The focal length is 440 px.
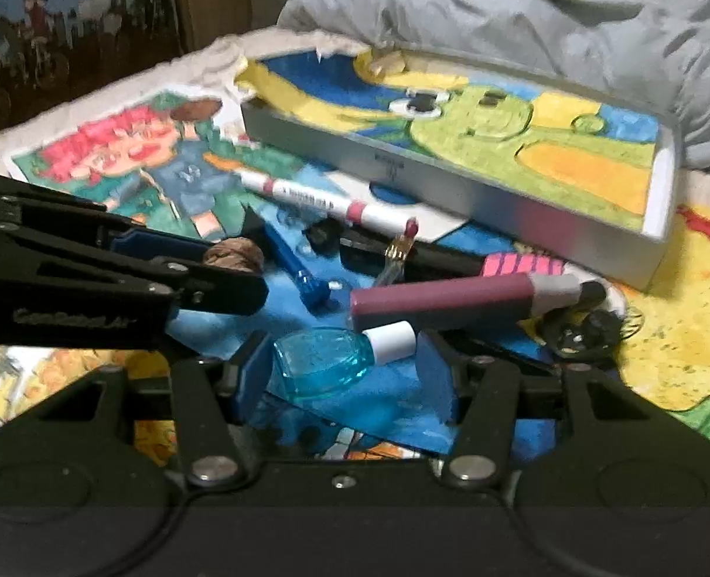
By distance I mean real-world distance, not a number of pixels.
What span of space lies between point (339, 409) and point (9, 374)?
181 mm

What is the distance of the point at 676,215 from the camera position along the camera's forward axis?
258 millimetres

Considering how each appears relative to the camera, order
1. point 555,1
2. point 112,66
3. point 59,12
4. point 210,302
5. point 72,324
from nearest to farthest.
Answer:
point 72,324, point 210,302, point 555,1, point 59,12, point 112,66

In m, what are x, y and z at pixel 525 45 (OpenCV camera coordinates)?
(0.192, -0.264, 0.401)

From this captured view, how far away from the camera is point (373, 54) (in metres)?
0.453

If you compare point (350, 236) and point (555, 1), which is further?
point (555, 1)

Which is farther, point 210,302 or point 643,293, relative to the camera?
point 643,293

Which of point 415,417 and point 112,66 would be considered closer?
point 415,417

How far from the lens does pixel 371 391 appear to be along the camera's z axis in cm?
17.0

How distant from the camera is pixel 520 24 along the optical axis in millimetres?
399

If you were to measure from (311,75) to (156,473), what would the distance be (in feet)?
1.369

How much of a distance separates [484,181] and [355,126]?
6.89 inches

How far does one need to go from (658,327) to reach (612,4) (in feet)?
1.331

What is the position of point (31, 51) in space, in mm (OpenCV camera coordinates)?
(-793, -552, 717)

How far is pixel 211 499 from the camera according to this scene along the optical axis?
54 millimetres

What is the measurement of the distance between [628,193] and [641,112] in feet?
0.455

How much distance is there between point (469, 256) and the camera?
0.209 m

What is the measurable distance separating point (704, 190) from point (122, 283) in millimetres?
426

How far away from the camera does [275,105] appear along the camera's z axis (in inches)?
13.72

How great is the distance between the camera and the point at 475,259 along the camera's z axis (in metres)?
0.208

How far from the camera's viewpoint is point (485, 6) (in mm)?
422

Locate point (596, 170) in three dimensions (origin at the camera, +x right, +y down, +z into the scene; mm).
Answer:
(196, -91, 303)

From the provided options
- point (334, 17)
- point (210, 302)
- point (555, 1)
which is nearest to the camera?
point (210, 302)
